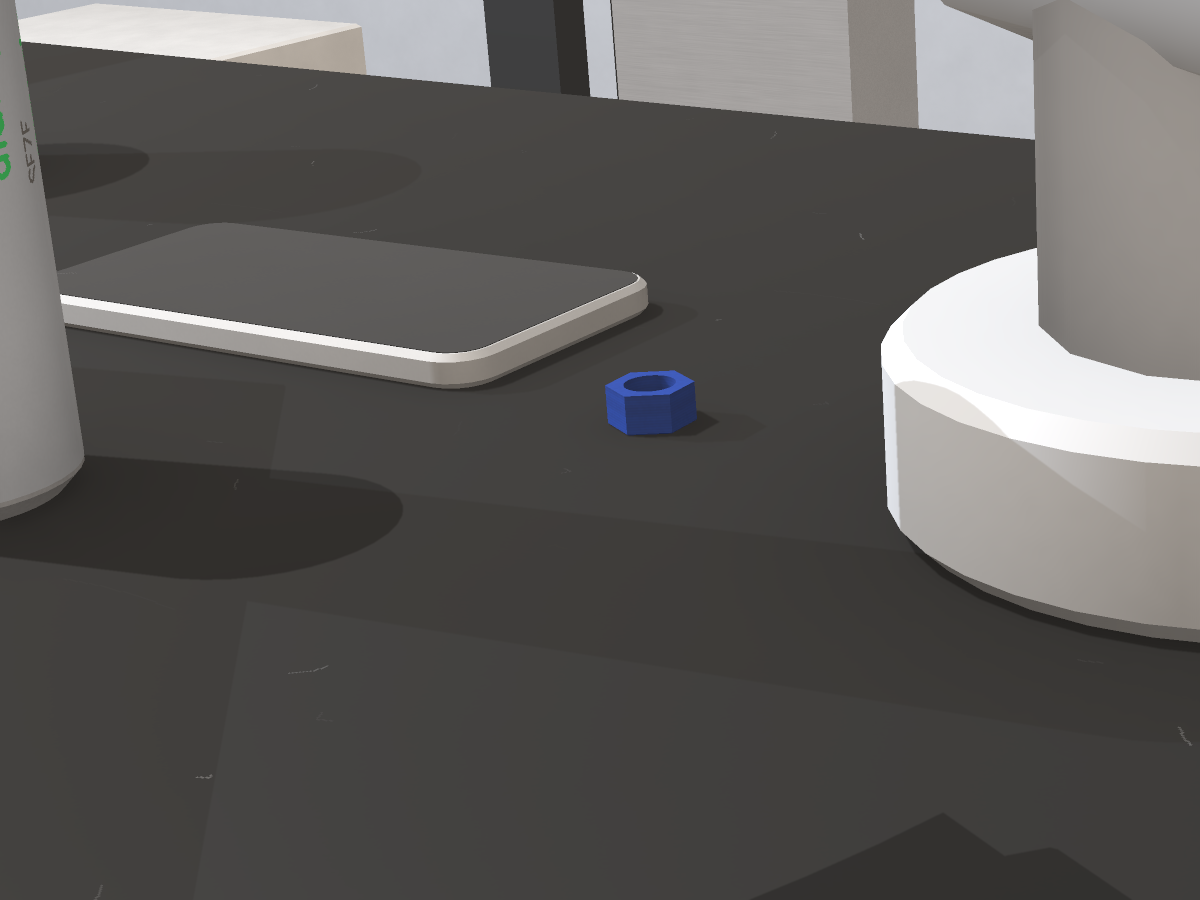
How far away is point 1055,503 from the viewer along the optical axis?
1.296ft

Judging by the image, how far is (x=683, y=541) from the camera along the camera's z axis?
45.2cm

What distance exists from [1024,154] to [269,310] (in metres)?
0.244

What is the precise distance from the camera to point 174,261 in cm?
64.4

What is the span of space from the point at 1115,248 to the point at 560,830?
138 millimetres

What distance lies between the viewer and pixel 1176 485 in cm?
38.2

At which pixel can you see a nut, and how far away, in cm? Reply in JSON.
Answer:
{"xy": [651, 402], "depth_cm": 50.7}

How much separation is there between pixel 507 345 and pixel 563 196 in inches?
6.66

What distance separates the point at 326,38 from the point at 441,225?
2237mm

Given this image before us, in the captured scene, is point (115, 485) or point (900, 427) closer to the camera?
point (900, 427)

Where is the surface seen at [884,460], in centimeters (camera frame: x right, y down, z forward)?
(5.5, 0.2, 48.4)

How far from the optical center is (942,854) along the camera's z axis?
1.100 feet

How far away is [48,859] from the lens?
35.4cm

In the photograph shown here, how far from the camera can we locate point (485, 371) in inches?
21.59

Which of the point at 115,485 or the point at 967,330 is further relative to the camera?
the point at 115,485

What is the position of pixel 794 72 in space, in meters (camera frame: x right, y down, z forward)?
(0.129, -0.250, 1.654)

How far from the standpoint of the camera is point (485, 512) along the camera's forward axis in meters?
0.474
